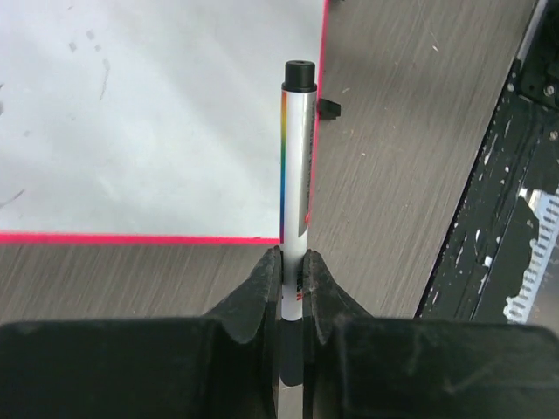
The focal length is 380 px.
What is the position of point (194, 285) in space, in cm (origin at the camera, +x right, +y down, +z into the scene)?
(-9.2, 8.4, 41.6)

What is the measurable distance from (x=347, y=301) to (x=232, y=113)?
0.812ft

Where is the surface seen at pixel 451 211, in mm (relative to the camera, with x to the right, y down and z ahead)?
(205, 3, 440)

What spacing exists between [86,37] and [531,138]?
48.0 centimetres

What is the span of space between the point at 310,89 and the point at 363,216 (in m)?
0.34

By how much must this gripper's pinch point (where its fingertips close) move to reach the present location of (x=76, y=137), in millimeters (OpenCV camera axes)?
(-120, -60, 71)

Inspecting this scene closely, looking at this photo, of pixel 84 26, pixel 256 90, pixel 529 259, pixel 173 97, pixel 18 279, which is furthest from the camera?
pixel 529 259

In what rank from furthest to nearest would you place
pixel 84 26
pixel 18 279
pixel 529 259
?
pixel 529 259, pixel 18 279, pixel 84 26

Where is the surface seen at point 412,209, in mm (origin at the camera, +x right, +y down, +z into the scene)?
(157, 1, 437)

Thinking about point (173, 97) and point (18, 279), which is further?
point (18, 279)

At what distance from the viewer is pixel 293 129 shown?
0.12 meters

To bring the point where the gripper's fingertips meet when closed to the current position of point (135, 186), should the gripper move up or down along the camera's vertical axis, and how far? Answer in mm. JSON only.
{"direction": "up", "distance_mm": 34}

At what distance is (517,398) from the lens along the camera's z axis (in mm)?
29

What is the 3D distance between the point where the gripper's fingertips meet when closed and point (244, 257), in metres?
0.28

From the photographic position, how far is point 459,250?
0.44 metres

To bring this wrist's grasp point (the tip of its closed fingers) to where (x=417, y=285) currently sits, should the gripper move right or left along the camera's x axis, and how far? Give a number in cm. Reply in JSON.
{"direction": "right", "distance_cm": 15.8}

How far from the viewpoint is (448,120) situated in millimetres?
445

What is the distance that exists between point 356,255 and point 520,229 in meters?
0.20

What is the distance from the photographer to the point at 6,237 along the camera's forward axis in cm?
19.8

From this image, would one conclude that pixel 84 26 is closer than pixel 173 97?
Yes

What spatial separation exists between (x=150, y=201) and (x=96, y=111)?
6.5 cm

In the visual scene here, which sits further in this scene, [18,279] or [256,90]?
[18,279]

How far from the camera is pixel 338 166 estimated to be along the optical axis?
0.43 meters

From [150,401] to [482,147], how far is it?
1.640ft

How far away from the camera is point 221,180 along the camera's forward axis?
0.31 m

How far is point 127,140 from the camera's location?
243 mm

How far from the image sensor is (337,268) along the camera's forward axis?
428mm
